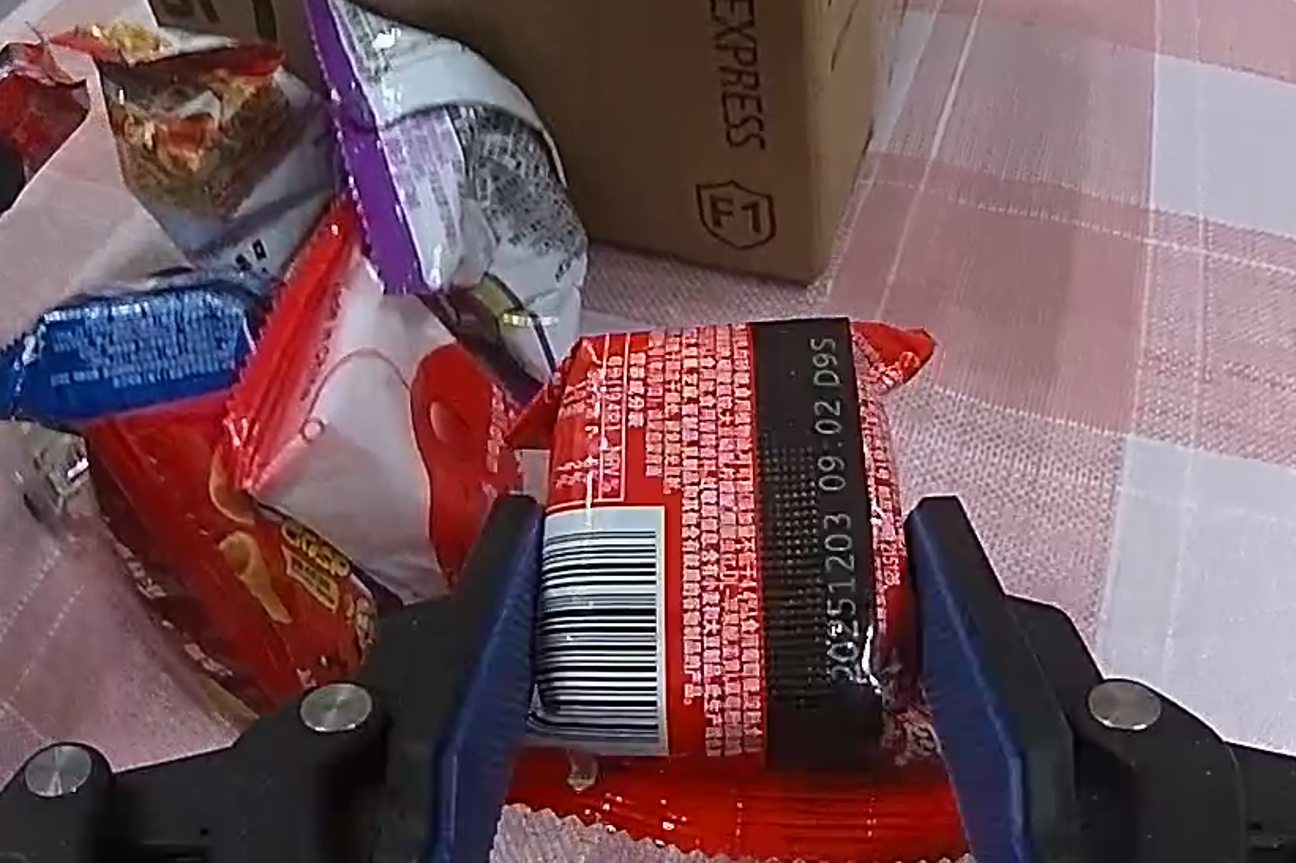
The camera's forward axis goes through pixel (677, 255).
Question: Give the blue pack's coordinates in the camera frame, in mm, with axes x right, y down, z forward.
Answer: -133, 14, 188

